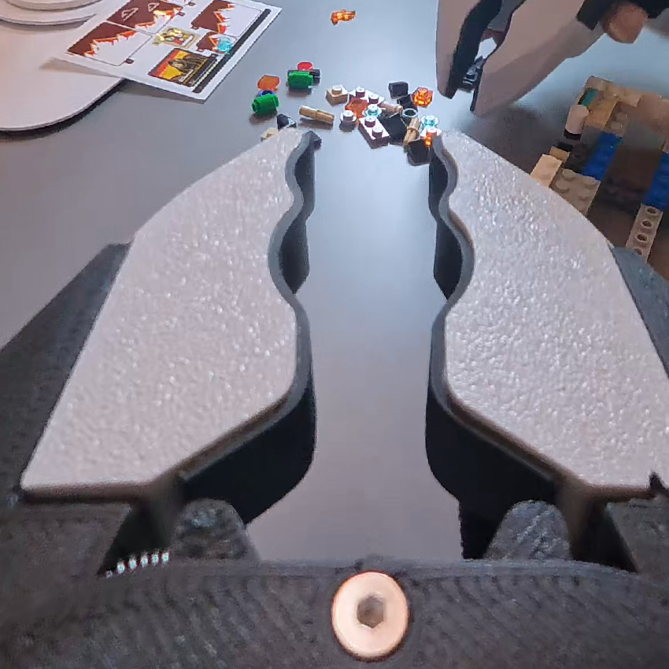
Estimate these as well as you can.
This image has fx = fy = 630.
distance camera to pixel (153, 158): 261 millimeters
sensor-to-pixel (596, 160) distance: 233 millimeters
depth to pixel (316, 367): 205 millimeters
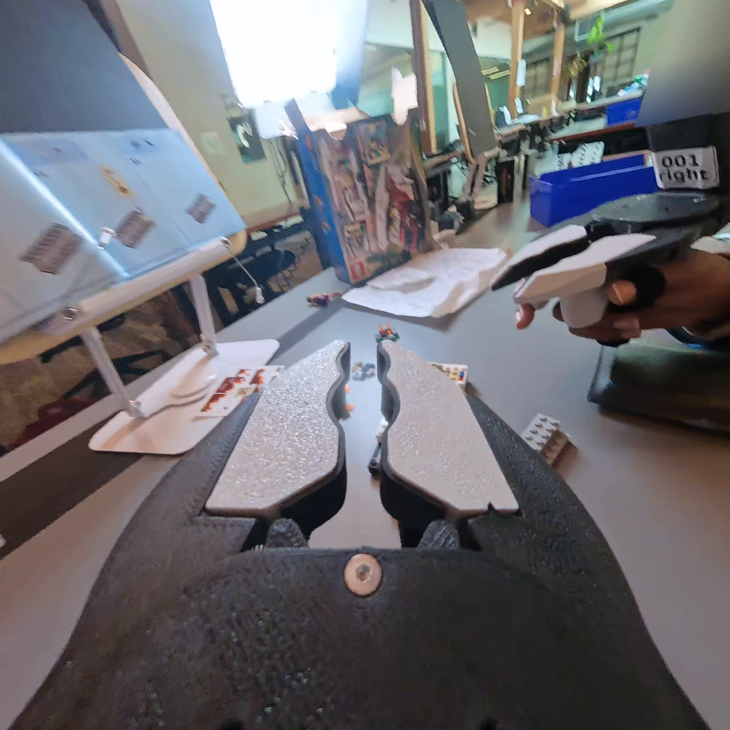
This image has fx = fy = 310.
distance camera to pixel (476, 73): 1055 millimeters
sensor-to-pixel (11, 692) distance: 181 millimeters
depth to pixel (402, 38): 4735 millimeters
